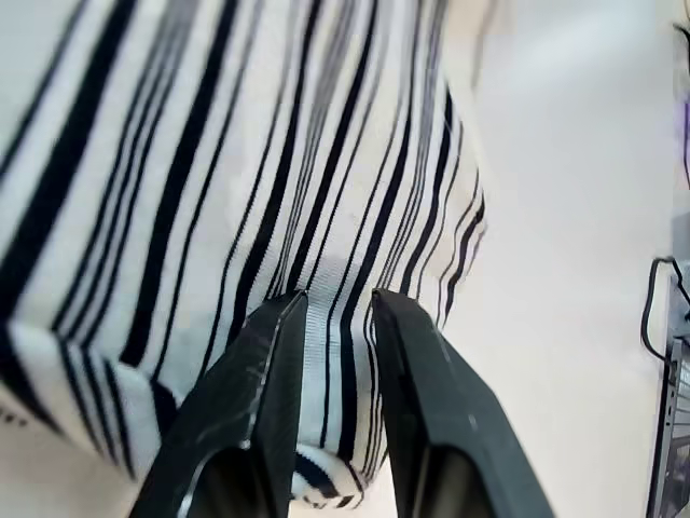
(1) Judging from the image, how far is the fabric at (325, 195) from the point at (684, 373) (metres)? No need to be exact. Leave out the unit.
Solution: 0.54
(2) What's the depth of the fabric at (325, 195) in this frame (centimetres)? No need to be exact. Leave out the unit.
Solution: 10
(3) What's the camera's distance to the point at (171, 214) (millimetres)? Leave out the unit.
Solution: 75
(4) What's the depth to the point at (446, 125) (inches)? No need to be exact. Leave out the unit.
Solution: 5
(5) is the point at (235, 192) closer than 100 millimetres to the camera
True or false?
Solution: True
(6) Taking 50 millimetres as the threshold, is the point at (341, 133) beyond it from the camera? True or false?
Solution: True
